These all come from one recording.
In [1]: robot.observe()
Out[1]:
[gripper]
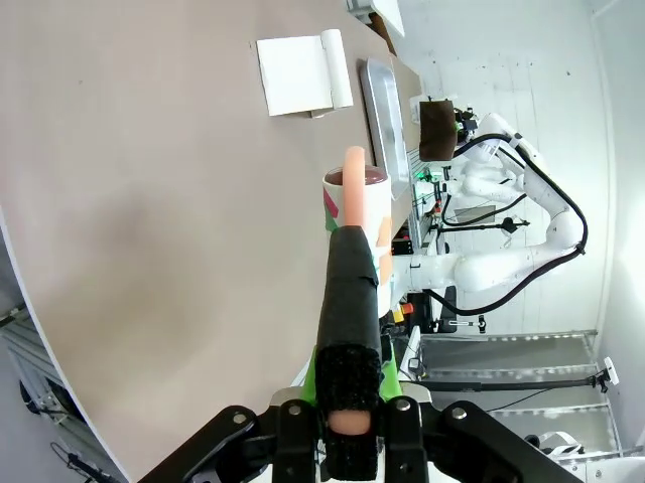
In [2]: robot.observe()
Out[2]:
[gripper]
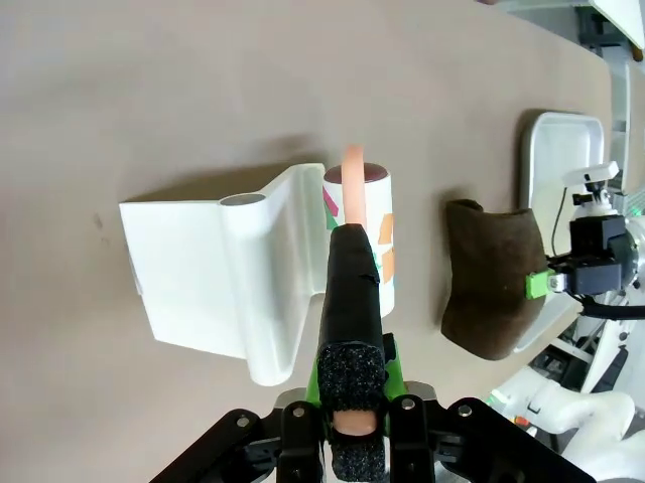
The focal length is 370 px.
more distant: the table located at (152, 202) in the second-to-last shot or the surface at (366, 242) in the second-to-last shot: table located at (152, 202) in the second-to-last shot
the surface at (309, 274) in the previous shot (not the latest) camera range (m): 0.52
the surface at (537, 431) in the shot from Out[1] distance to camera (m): 2.62
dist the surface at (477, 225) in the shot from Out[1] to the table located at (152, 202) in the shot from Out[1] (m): 2.59
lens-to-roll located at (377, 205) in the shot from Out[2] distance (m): 0.21
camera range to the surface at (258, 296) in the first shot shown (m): 0.40
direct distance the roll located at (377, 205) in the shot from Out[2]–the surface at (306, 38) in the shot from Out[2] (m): 0.14
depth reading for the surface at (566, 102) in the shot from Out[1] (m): 2.87
